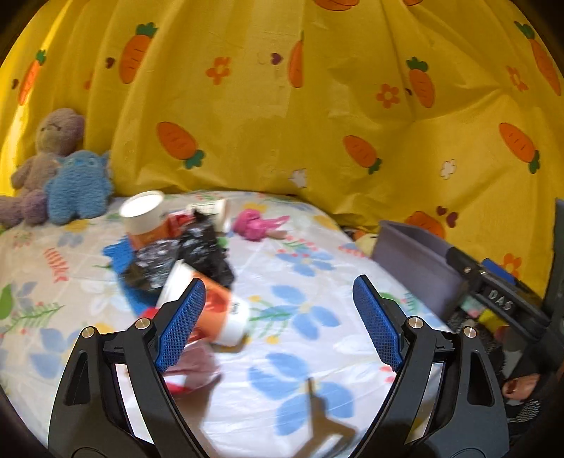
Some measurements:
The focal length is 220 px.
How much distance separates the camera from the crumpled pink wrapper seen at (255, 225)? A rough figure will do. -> 40 cm, roughly.
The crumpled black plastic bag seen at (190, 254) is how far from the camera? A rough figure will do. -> About 21 cm from the camera.
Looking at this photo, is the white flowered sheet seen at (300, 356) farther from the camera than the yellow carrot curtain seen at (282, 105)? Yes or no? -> No.
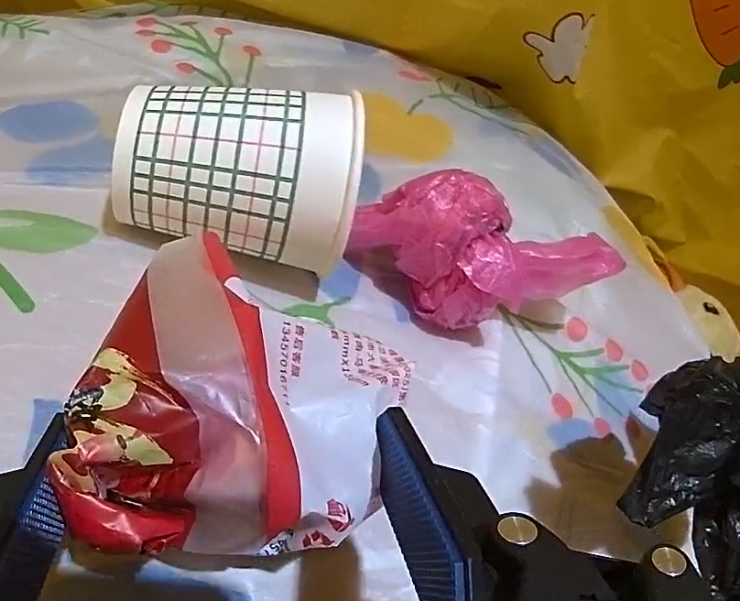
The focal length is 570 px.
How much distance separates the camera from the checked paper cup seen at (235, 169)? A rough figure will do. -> 16 cm, roughly.
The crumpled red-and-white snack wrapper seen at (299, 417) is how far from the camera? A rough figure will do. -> About 11 cm from the camera.
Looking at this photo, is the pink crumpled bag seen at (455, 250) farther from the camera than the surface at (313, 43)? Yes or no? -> No.
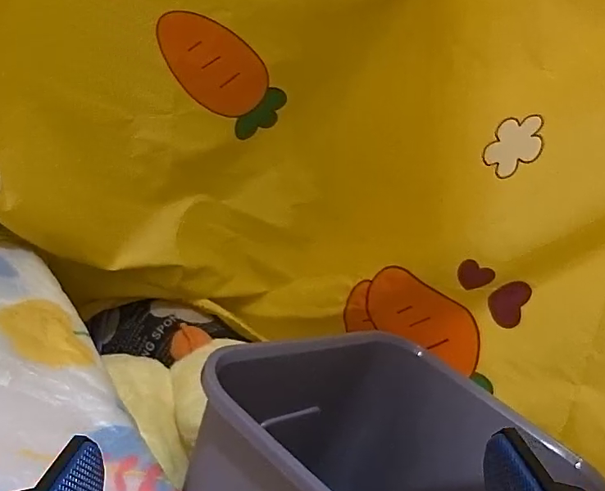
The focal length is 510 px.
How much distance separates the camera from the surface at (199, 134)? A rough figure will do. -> 49 cm, roughly.
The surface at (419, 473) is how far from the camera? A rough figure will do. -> About 38 cm from the camera.
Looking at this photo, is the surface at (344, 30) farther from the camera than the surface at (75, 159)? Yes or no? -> Yes.
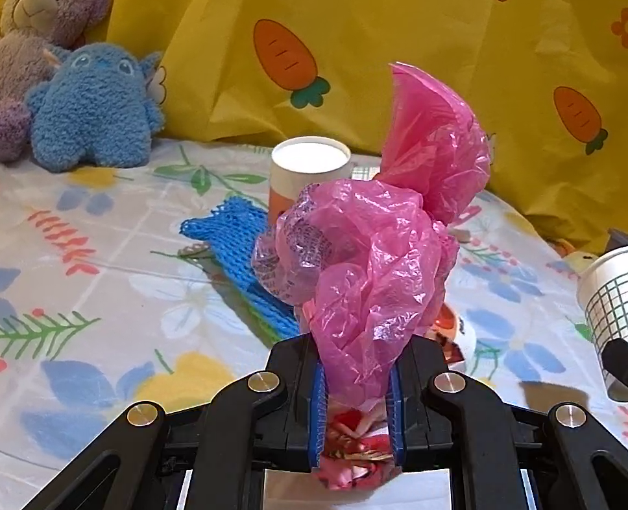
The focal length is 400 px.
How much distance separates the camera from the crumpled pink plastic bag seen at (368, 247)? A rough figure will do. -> 10 cm, roughly.
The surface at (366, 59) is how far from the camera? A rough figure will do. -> About 55 cm from the camera.
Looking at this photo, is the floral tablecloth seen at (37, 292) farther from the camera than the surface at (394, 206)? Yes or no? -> Yes.
